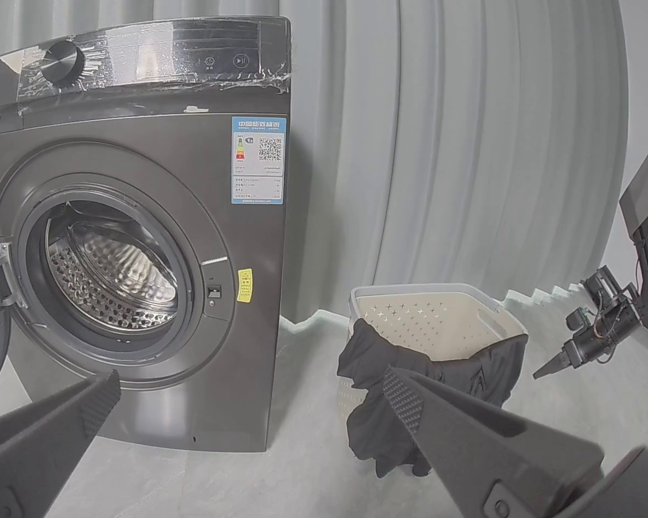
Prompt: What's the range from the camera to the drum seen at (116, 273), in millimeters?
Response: 437 mm

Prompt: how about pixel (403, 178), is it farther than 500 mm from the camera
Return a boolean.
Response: True

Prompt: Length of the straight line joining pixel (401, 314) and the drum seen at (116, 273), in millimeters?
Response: 700 mm

